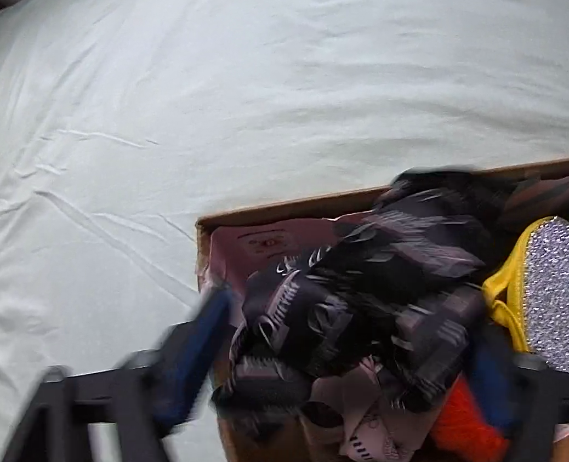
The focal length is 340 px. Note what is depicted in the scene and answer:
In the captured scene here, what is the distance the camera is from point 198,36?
322mm

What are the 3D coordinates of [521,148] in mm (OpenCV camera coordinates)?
(203, -70, 233)

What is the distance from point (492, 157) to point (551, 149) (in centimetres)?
6.9

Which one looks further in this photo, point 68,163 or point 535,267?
point 68,163

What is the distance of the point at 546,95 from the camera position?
242 millimetres

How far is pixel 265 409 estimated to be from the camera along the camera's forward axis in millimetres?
109

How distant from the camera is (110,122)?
30.8 cm

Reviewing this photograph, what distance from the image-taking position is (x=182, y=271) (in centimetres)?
25.1

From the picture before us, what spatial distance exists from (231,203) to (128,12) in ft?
1.169

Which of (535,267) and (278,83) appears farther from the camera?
(278,83)

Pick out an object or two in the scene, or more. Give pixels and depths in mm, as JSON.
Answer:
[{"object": "wrinkled pale-green sheet", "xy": [282, 78], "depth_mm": 286}, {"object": "patterned dark cloth", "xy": [365, 275], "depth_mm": 97}]

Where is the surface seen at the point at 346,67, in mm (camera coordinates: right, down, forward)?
(54, -150, 279)

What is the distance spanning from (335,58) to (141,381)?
0.989 feet

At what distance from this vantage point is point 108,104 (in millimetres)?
316

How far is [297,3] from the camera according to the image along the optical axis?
12.38 inches

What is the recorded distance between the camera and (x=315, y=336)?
0.324 feet

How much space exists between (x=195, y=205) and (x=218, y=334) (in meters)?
0.180

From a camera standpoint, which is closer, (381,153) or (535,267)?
(535,267)
